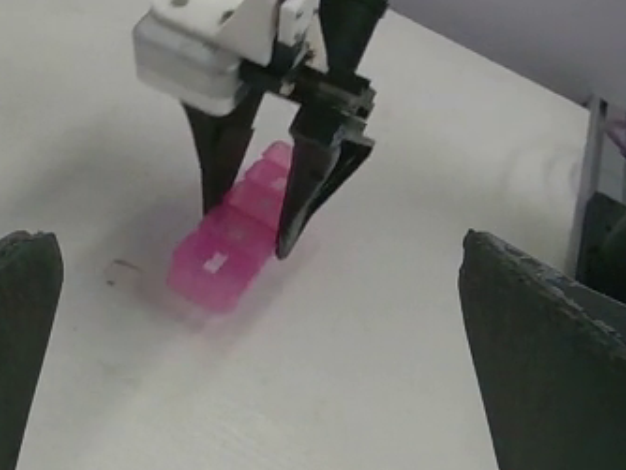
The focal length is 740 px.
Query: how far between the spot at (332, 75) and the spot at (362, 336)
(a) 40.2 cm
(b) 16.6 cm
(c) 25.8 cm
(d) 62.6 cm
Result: (b)
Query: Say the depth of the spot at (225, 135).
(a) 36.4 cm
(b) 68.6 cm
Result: (a)
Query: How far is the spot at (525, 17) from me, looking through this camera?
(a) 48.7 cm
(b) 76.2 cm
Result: (b)
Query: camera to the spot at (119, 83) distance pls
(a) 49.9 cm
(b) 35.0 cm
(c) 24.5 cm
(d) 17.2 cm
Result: (a)
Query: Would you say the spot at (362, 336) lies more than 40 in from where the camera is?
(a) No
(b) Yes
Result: (a)
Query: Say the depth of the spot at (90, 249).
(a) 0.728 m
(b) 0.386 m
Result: (b)
